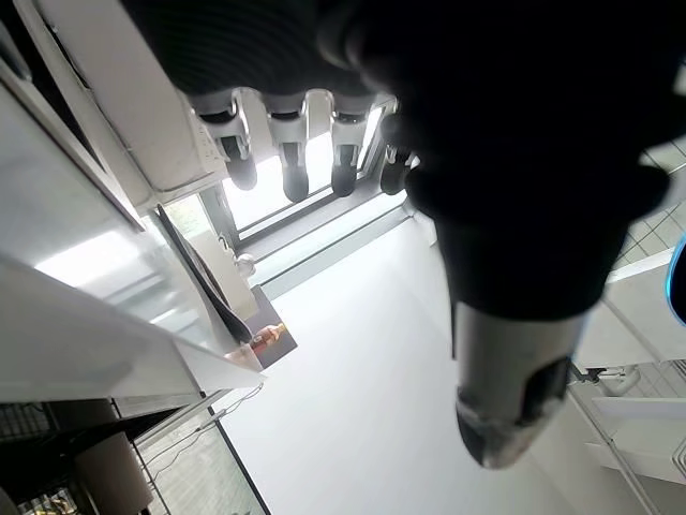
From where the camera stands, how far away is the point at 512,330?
0.065 m

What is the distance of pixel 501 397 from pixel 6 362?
0.416 ft

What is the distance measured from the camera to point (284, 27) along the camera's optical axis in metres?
0.066

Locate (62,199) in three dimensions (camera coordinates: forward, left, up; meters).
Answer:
(0.124, 0.107, 0.029)

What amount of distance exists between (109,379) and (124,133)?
2.297 ft

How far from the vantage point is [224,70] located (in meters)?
0.080

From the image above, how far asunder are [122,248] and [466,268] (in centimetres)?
18.9

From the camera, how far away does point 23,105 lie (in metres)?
0.137

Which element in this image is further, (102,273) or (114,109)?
(114,109)

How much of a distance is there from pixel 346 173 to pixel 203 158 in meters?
0.791

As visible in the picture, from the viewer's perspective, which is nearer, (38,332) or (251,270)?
(38,332)

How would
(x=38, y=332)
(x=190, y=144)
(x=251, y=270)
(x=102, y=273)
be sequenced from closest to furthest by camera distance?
(x=38, y=332)
(x=102, y=273)
(x=190, y=144)
(x=251, y=270)

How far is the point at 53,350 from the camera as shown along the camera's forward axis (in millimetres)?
99

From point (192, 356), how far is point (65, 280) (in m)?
0.119

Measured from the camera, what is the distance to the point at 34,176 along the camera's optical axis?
0.352 ft

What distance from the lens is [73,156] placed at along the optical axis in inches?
7.25

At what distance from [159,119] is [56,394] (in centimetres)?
71.9

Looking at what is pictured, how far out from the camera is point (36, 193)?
10.1 centimetres

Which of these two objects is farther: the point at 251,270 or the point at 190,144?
the point at 251,270

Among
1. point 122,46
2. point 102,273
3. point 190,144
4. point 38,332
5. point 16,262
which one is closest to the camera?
point 16,262

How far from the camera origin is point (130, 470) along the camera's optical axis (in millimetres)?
456

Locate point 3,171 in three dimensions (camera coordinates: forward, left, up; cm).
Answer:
(8.7, 9.1, 2.8)

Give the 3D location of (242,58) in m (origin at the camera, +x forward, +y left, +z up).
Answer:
(0.075, 0.024, 0.049)
